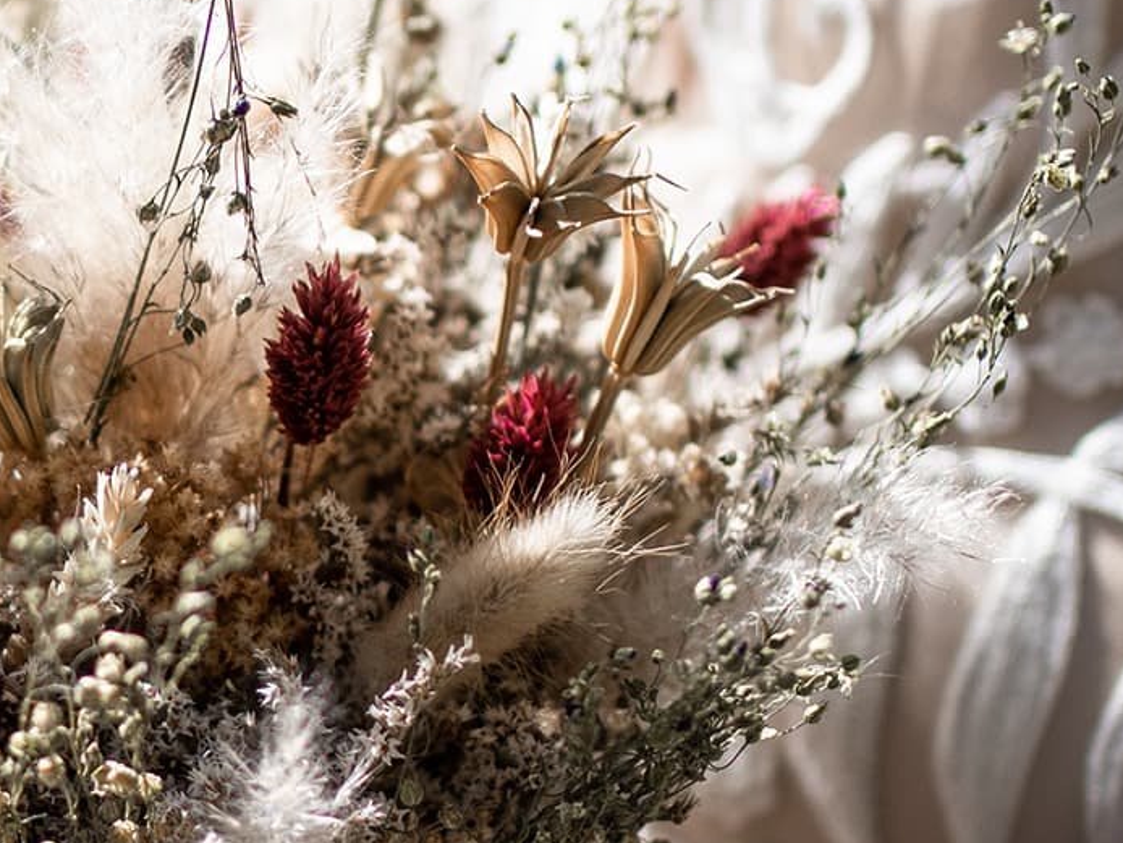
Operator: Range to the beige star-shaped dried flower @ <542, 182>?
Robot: 0.501 m
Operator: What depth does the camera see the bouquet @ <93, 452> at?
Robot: 0.514 m
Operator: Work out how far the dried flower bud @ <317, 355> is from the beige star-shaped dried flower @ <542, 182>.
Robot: 0.046 m
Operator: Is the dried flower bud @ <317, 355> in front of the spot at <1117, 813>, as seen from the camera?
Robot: yep
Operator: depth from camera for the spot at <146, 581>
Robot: 0.514 m
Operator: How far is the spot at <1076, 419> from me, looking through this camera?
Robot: 0.623 m
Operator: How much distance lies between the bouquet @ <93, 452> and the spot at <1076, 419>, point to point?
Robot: 0.220 m
